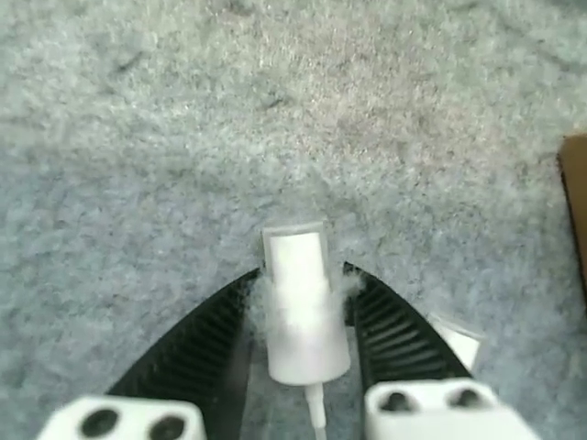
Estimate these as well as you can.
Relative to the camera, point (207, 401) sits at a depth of 8.2 cm.
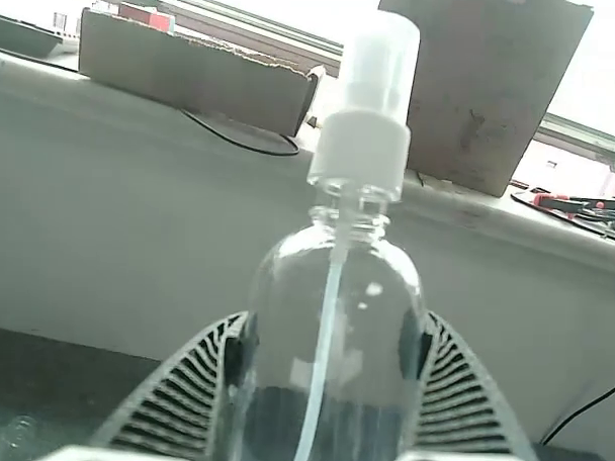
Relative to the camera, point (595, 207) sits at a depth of 48.4 cm.
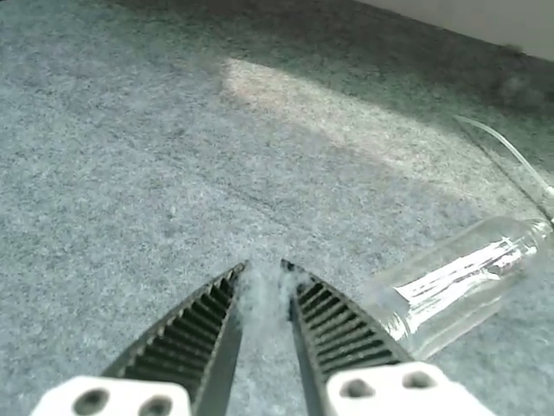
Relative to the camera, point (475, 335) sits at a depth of 20.4 cm.
